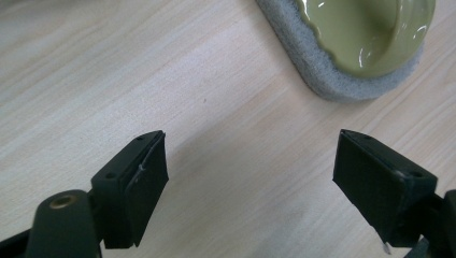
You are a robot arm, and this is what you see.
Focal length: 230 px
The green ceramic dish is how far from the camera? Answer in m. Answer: 0.13
